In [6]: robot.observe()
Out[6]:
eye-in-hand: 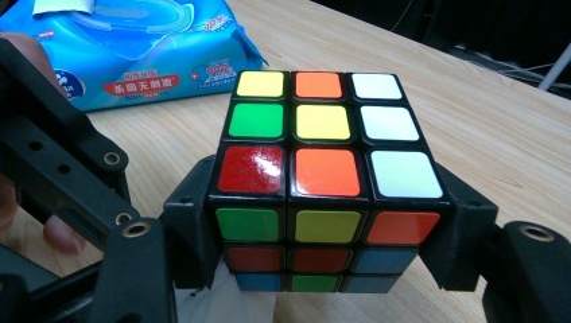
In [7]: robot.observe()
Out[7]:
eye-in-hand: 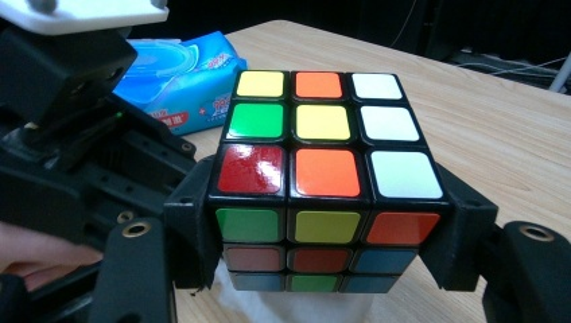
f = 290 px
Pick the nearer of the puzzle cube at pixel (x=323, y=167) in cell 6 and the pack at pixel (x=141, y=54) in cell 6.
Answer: Comparing the puzzle cube at pixel (x=323, y=167) in cell 6 with the pack at pixel (x=141, y=54) in cell 6, the nearer to the camera is the puzzle cube.
